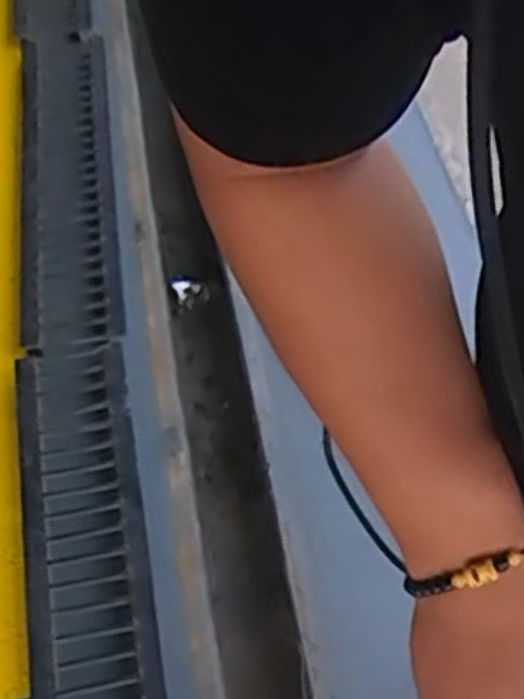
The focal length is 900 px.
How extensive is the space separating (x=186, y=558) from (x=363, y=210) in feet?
3.46

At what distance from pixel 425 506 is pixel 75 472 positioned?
113.1 centimetres

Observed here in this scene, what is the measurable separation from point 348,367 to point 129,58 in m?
1.85

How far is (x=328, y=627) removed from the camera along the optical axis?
1.28m

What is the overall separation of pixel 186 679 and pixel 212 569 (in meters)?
0.28

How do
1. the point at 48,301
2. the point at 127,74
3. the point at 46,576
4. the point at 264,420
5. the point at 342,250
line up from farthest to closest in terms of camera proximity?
the point at 127,74, the point at 48,301, the point at 264,420, the point at 46,576, the point at 342,250

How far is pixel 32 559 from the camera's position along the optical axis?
1.34m

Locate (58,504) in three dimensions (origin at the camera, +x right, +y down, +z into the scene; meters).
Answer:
(-0.318, 0.247, 1.410)

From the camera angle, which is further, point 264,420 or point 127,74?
point 127,74

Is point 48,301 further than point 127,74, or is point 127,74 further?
point 127,74

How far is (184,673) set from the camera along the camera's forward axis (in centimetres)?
124.6

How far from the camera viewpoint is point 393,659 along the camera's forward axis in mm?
1253

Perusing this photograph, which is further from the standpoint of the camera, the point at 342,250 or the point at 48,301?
the point at 48,301

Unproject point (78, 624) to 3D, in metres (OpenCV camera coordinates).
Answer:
(-0.266, 0.402, 1.286)

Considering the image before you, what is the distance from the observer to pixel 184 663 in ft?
4.12

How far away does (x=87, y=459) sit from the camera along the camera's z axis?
1.48m

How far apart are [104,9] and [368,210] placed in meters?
1.94

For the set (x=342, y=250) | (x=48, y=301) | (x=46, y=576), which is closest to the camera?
(x=342, y=250)

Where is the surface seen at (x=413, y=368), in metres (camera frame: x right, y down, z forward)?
(0.067, 0.010, 0.399)

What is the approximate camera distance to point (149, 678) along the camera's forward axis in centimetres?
121.0

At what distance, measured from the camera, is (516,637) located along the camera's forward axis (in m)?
0.38

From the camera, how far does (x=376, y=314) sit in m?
0.40

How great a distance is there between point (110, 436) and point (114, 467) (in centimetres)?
10.6
